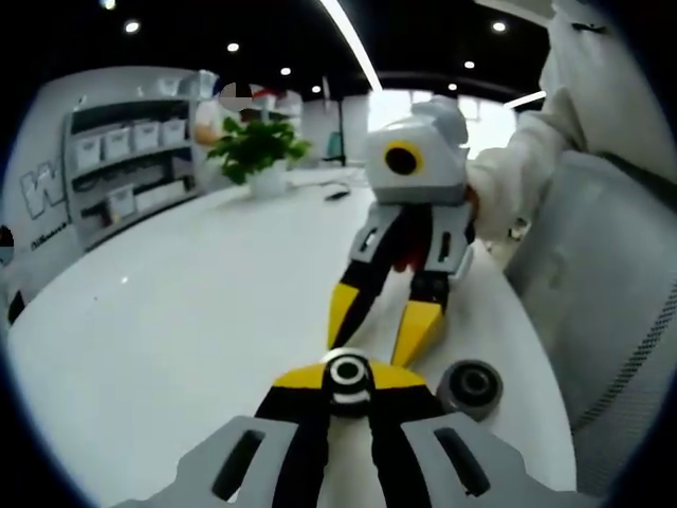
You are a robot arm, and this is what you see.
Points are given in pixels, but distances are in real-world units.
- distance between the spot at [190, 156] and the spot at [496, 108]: 580.7 cm
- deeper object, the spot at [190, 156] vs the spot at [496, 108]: the spot at [496, 108]
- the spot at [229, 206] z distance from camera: 66.4 cm
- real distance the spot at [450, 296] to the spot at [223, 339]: 21.7 cm
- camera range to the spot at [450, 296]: 20.8 cm
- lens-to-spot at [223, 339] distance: 16.4 cm
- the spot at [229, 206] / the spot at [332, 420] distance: 72.4 cm
